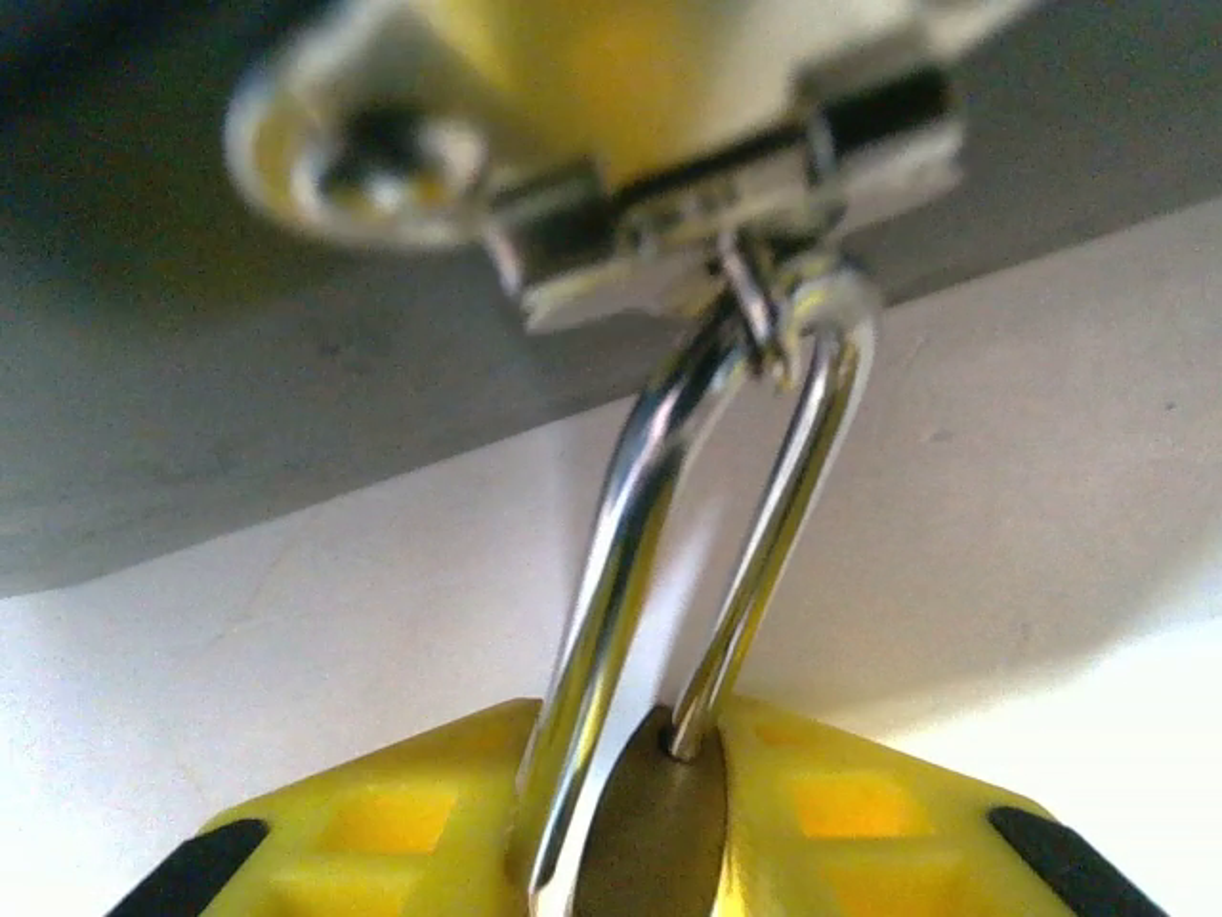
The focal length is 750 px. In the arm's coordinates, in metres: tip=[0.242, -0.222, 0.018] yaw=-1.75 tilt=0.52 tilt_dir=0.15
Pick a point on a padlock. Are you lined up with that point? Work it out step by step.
Padlock: pixel (653, 841)
Where the gripper would land: (624, 737)
Offset right in the image ≈ 0.005 m
Offset up in the image ≈ -0.006 m
Image right, in the arm's axes = (cos(yaw), sin(yaw)) = (cos(-1.75), sin(-1.75)) = (-0.178, -0.984)
Image up, in the arm's axes = (-sin(yaw), cos(yaw)) = (0.984, -0.178)
Move = offset right · image right + offset up · image up = 0.005 · (-0.178, -0.984) + (-0.006) · (0.984, -0.178) = (-0.007, -0.004) m
New position = tip + move = (0.242, -0.222) + (-0.007, -0.004) = (0.235, -0.226) m
Distance to move = √((-0.007)² + (-0.004)²) = 0.008 m
Lined up (within 0.02 m)? 0.008 < 0.02, so yes
